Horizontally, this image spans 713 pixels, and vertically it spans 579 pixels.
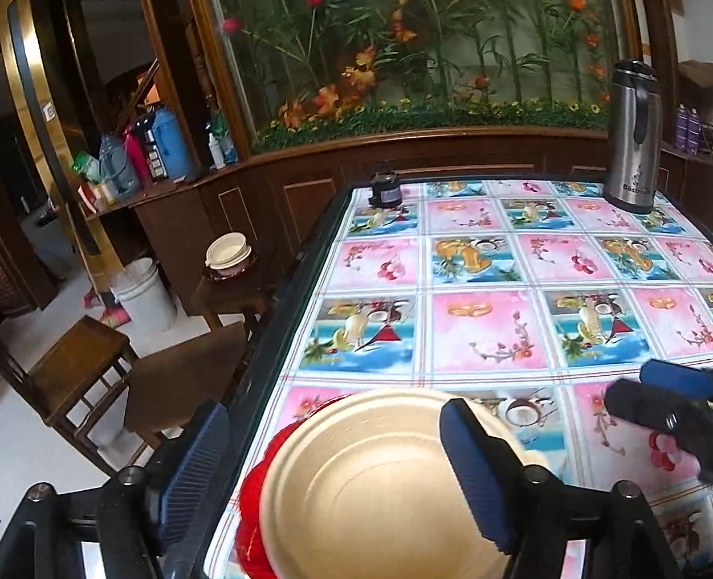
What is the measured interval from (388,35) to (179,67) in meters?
0.939

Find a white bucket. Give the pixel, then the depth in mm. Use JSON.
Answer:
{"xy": [145, 296], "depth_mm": 1629}

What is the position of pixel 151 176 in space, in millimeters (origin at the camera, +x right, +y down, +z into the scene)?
(-1069, -616, 1565)

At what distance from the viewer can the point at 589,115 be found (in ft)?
3.718

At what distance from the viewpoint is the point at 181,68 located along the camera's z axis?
4.069 ft

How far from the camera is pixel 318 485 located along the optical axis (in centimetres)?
18.6

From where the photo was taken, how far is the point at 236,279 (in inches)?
42.08

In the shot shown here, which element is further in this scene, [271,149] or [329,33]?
[271,149]

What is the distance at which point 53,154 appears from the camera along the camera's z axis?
4.393 ft

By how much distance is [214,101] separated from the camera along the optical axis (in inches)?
53.74

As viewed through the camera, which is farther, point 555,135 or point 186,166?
point 186,166

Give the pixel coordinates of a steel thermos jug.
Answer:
(632, 136)

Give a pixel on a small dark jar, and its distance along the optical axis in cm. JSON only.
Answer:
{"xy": [386, 191], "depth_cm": 66.1}

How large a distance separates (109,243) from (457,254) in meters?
1.974

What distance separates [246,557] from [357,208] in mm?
635

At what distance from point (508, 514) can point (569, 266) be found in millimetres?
469

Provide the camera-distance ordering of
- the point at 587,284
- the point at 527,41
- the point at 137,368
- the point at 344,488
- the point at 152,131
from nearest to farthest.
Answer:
the point at 344,488 < the point at 587,284 < the point at 137,368 < the point at 527,41 < the point at 152,131

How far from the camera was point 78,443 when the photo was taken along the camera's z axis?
0.768 meters

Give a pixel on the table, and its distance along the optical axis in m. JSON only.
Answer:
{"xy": [521, 279], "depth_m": 0.432}

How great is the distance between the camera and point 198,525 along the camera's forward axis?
227mm

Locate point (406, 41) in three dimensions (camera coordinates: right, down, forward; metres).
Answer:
(0.212, -0.970, 1.117)
